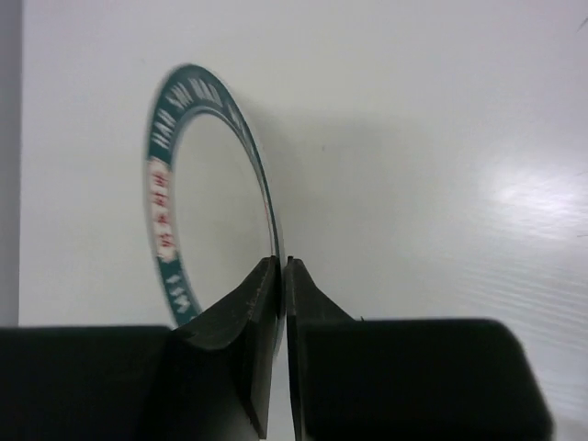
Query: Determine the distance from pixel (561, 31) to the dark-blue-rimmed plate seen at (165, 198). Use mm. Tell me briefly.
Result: ~227 millimetres
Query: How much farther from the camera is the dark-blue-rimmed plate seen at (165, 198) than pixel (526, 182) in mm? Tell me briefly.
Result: Roughly 37 millimetres.
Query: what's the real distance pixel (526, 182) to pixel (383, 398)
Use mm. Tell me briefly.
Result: Just about 192 millimetres.
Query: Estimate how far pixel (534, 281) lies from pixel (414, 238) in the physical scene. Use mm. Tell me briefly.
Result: They're about 64 millimetres apart.
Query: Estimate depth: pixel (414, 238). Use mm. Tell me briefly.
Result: I'd estimate 204 millimetres.
